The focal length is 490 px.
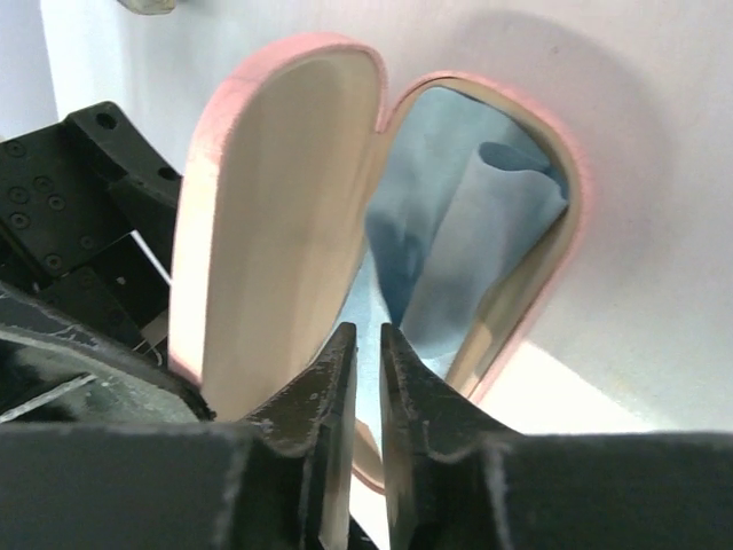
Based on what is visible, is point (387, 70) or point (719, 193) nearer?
point (719, 193)

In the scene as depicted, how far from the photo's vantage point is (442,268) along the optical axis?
5.26 inches

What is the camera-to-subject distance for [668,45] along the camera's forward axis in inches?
3.91

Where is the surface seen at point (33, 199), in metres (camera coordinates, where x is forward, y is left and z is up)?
(0.182, 0.123, 0.028)

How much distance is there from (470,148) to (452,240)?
0.023 meters

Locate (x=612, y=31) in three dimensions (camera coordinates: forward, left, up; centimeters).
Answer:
(10.7, -5.4, 5.3)

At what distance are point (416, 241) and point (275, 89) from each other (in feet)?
0.201

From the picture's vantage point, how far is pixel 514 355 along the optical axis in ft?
0.491

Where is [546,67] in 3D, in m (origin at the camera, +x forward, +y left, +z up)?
(0.120, -0.044, 0.051)

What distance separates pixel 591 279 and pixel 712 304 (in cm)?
2.7

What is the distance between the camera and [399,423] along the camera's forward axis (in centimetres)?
7.8

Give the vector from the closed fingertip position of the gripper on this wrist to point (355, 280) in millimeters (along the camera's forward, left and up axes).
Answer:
(23, 4, 15)

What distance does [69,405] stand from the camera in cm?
15.4

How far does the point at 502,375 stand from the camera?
0.156 metres

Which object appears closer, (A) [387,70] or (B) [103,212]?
(A) [387,70]

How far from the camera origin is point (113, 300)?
0.193m

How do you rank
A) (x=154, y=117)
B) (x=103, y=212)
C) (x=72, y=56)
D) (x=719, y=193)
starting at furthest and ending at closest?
(x=72, y=56)
(x=154, y=117)
(x=103, y=212)
(x=719, y=193)

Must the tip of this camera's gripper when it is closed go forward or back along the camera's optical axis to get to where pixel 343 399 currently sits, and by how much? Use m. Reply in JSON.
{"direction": "back", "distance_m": 0.059}

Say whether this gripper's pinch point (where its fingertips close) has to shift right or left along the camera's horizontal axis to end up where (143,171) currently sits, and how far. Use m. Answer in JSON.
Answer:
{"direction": "left", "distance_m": 0.088}

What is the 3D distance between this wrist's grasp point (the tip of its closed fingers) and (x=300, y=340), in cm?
4.0

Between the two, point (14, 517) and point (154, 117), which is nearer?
point (14, 517)

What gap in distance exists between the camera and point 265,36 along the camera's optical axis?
20.3 centimetres

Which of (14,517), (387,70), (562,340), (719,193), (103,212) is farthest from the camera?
(103,212)

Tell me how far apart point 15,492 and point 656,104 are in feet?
0.401

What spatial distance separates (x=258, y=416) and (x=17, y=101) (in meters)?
0.598

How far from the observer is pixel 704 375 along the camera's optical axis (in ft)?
0.362

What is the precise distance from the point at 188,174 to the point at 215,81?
0.172m
